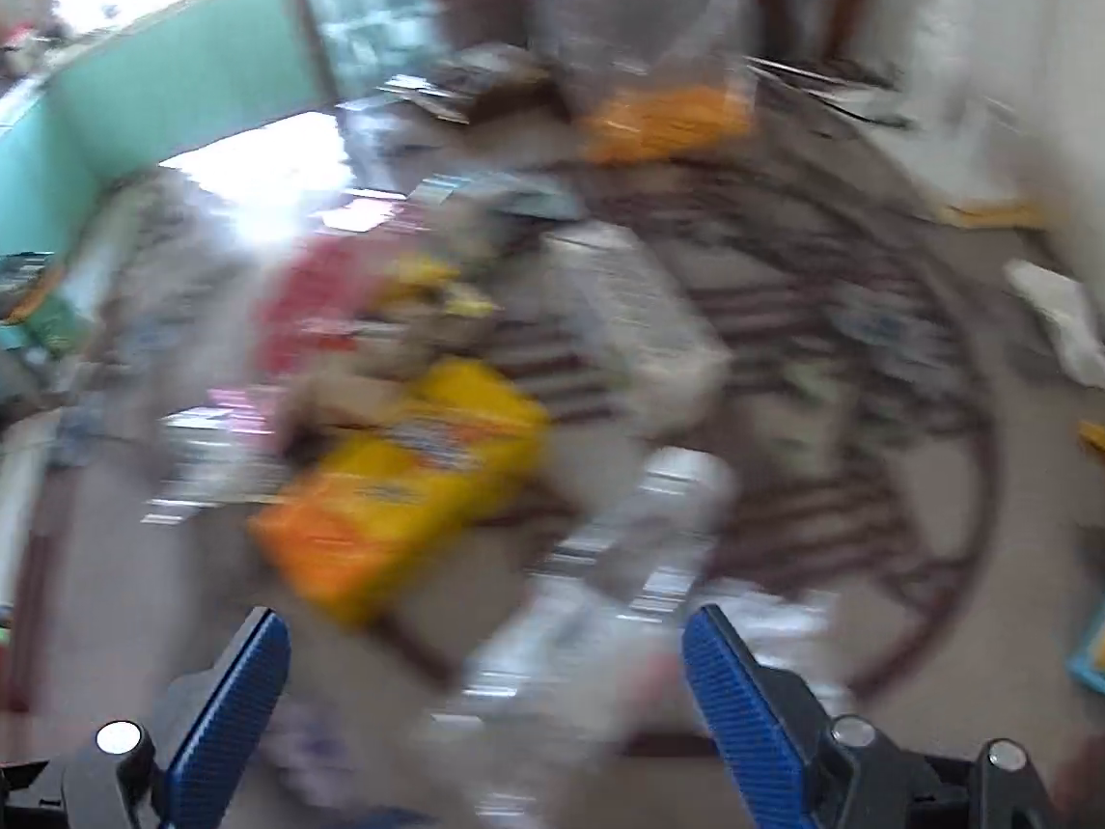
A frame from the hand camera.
Input: what depth is the yellow carton at
Answer in centimetres. Round it. Digits only.
Output: 26
Input: length the yellow carton please
Answer in centimetres. Round it. Digits only.
Output: 14
Input: Width of the yellow carton greater than 10cm?
Output: no
